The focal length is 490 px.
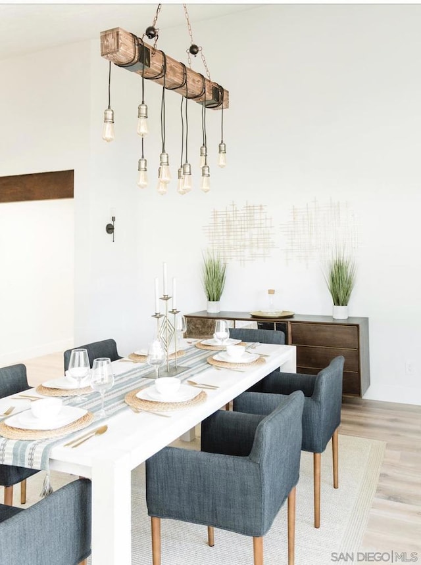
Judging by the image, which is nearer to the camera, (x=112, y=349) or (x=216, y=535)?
(x=216, y=535)

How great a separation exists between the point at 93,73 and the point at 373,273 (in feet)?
10.9

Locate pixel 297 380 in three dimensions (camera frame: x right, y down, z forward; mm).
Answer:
(495, 559, 2787)

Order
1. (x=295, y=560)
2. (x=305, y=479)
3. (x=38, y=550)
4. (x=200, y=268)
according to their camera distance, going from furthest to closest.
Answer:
(x=200, y=268) > (x=305, y=479) > (x=295, y=560) > (x=38, y=550)

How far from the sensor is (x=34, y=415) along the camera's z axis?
167 cm

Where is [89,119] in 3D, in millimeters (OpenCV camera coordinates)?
(-1195, -1602, 4828)

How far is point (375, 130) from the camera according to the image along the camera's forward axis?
4176 mm

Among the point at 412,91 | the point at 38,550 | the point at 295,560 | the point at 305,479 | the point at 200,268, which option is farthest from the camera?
the point at 200,268

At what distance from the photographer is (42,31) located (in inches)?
185

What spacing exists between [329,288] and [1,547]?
11.7 ft

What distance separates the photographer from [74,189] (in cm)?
492

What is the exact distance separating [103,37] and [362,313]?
10.1ft

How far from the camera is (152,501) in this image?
68.7 inches

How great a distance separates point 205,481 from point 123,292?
12.3 ft

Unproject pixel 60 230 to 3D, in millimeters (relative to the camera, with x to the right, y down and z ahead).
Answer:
(-2071, -720, 6758)

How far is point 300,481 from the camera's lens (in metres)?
2.76

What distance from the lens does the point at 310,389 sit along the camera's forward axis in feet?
8.93

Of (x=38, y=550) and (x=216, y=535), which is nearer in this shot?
(x=38, y=550)

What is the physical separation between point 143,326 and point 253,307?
51.4 inches

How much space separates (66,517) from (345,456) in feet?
7.05

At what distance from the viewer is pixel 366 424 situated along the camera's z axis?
367 cm

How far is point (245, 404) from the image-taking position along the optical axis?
241 cm
